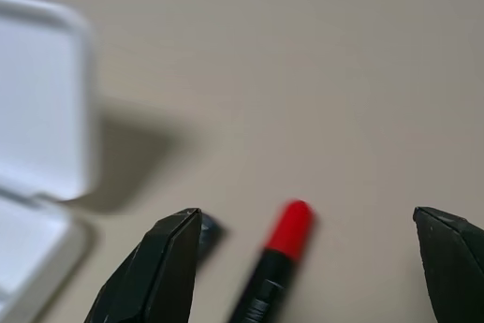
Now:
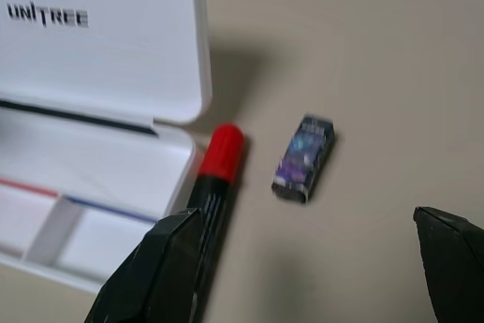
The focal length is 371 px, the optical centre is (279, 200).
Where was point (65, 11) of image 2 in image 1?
out of view
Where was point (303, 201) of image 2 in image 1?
hidden
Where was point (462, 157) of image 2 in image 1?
[341, 267]
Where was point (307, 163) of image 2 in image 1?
hidden
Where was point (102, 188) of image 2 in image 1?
out of view
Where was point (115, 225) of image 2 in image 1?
out of view
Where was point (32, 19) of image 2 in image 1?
out of view
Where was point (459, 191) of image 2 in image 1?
[329, 303]
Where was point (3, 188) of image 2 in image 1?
out of view
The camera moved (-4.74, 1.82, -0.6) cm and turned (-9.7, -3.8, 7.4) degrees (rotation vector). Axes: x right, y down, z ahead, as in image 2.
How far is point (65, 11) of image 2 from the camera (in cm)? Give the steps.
Match in image 1: out of view, so can't triangulate
Estimated depth ≈ 19.0 cm
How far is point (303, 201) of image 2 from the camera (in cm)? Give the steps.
Match in image 1: hidden, so can't triangulate
Estimated depth ≈ 18.2 cm
